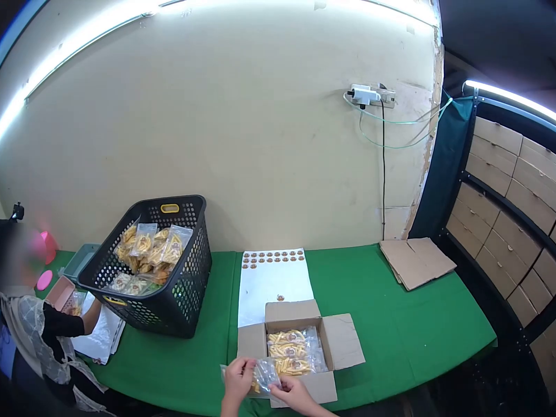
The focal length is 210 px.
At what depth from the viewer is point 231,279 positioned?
0.931m

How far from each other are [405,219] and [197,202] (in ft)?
3.587

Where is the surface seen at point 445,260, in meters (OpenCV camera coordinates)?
(0.955, 0.298, 0.915)

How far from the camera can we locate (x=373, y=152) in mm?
832

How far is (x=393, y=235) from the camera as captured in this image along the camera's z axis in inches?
44.20

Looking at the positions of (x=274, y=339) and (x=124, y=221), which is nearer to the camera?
(x=274, y=339)

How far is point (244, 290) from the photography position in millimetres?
883

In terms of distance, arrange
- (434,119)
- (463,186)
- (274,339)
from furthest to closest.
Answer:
(463,186) > (434,119) > (274,339)

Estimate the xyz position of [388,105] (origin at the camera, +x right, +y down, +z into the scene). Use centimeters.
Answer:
(45.0, -43.0, 72.3)

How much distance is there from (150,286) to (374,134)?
1.101 meters

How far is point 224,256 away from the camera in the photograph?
3.518 feet

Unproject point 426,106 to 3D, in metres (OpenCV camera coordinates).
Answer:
(0.674, -0.475, 0.719)

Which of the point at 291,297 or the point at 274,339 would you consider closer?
the point at 274,339

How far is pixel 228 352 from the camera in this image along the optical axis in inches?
24.29

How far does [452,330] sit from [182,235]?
1.272m

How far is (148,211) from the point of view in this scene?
3.065 feet

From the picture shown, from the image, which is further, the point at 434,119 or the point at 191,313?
the point at 434,119

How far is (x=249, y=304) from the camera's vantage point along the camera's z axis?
2.668 feet

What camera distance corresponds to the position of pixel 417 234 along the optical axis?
3.642 ft

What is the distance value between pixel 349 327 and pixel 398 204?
2.309ft

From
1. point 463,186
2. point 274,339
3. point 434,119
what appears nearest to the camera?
point 274,339

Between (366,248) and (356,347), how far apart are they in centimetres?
67.0

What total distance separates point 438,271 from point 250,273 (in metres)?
0.988
